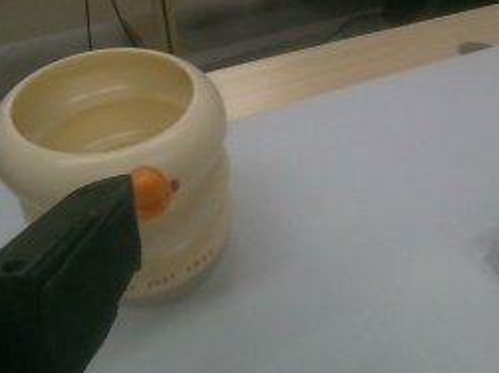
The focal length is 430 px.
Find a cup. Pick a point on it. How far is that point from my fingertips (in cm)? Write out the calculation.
Where the fingertips would meet: pixel (317, 195), depth ≈ 11.4 cm
Cup: pixel (112, 161), depth ≈ 16.7 cm
Ahead = object depth - fingertip depth = 16.7 - 11.4 = 5.3 cm
Right of the fingertips ≈ -7.5 cm
Down from the fingertips ≈ -1.0 cm
Distance = √(ahead² + right² + down²) = √(5.3² + (-7.5)² + (-1.0)²) = 9.2 cm
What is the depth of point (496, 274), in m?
0.250
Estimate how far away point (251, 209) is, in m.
0.278
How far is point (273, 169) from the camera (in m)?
0.303
